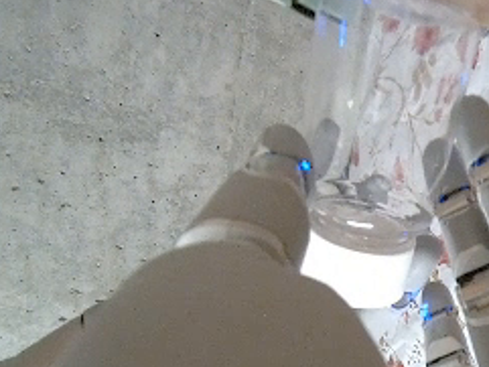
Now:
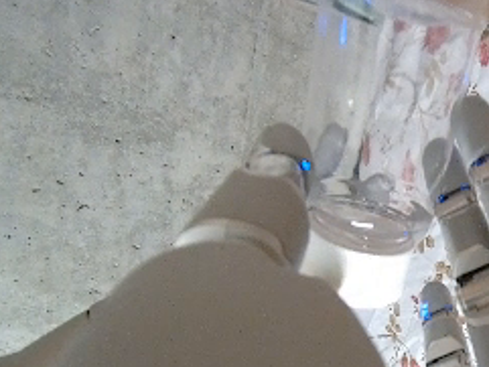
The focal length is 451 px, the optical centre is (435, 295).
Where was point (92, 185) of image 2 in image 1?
[74, 184]
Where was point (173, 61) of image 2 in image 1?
[158, 60]
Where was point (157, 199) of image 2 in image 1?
[141, 199]
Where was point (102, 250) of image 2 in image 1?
[84, 250]
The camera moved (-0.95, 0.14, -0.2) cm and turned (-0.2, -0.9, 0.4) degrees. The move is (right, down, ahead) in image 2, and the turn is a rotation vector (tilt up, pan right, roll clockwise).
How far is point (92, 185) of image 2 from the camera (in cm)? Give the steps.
In image 1: (74, 184)
Lens distortion: small, but non-square pixels can throw off triangulation
Estimated depth ≈ 66.9 cm
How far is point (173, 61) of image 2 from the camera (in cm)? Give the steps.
In image 1: (158, 60)
Lens distortion: small, but non-square pixels can throw off triangulation
Estimated depth ≈ 67.0 cm
